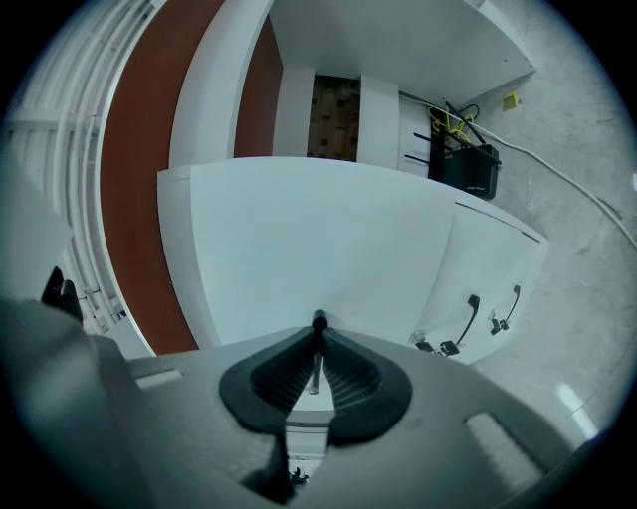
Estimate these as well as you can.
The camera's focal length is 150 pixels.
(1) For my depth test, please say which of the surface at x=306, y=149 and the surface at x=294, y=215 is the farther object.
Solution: the surface at x=306, y=149
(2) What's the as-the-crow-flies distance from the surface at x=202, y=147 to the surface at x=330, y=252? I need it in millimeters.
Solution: ~142mm
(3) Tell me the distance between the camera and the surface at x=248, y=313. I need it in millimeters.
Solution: ~112mm
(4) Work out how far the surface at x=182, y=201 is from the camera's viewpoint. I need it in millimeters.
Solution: ~107mm
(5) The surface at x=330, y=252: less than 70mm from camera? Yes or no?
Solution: no
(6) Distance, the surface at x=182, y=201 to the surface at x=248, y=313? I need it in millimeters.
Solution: ~116mm
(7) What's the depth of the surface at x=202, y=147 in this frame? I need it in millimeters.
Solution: ~98mm
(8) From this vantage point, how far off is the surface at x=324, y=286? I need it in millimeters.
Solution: ~107mm
